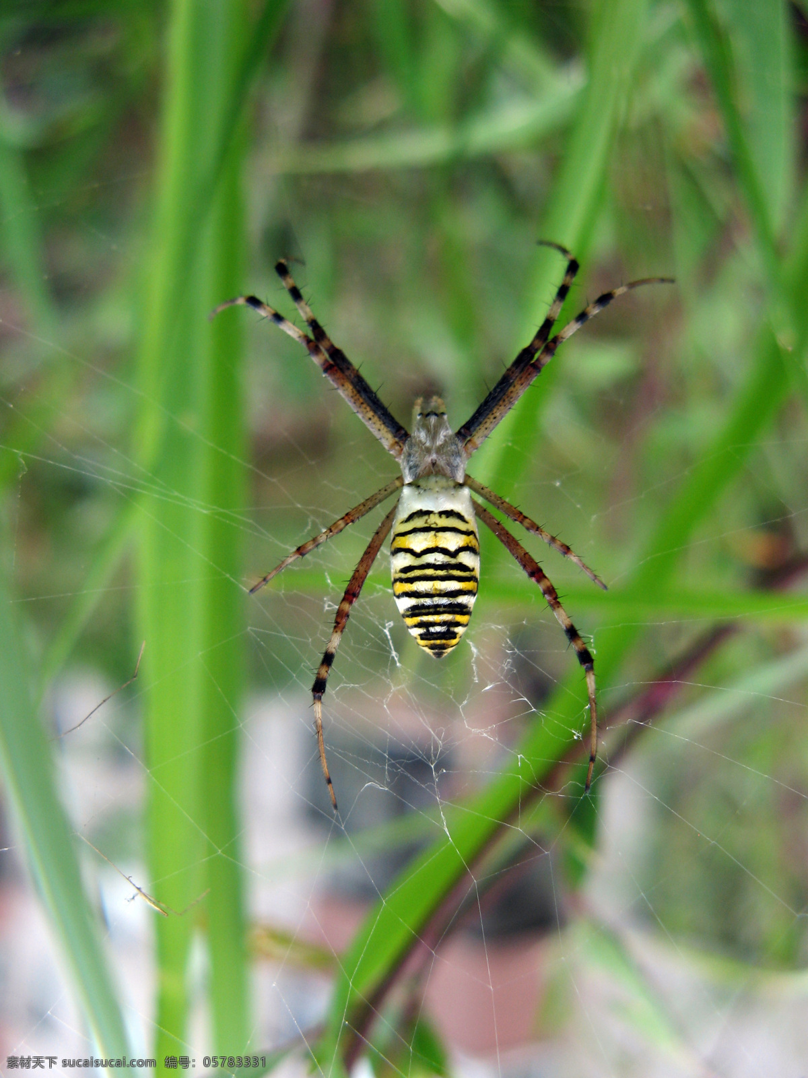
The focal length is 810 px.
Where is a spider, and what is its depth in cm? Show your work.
Pixel: (439, 495)
Endpoints: (335, 810), (542, 240)
Apparent size = sqrt((542 - 335)**2 + (810 - 240)**2) = 606 px
True size ~ 4.2 cm
Distance = focal length * true size / apparent size = 810 * 4.2 / 606 = 5.6 cm
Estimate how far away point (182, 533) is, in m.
0.044
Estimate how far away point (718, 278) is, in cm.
8.0
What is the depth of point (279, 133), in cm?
8.1
